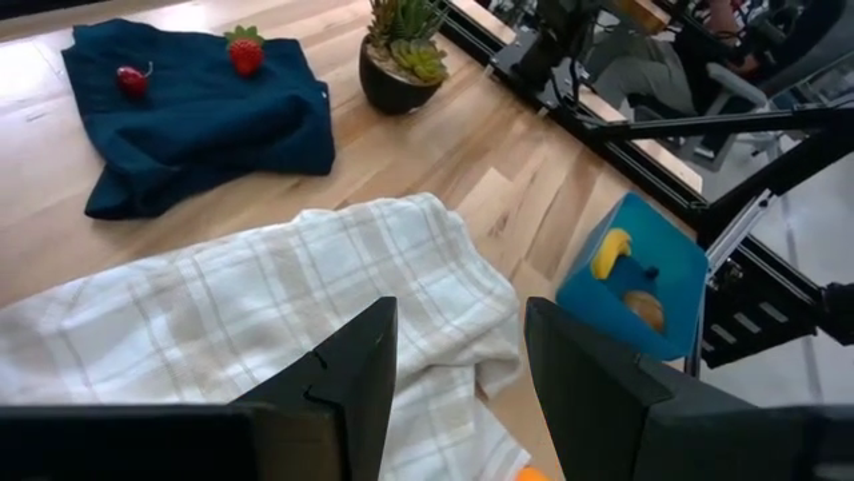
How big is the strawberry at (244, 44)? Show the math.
Real span ≈ 4.7 cm
Edge pixels: (236, 28), (257, 70)
Apparent span = sqrt((257 - 236)^2 + (70 - 28)^2) = 47 px
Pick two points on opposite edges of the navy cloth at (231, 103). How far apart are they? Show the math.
Real span ≈ 22.9 cm
Edge pixels: (84, 125), (327, 90)
Apparent span = sqrt((327 - 84)^2 + (125 - 90)^2) = 246 px
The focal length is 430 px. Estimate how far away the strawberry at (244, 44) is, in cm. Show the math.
Distance = focal length * real span / apparent span = 430 * 4.7 / 47 = 43.0 cm
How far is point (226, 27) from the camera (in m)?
0.49
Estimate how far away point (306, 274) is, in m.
0.33
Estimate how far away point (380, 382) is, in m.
0.08
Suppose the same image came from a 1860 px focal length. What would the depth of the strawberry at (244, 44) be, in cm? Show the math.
Distance = focal length * real span / apparent span = 1860 * 4.7 / 47 = 186.0 cm
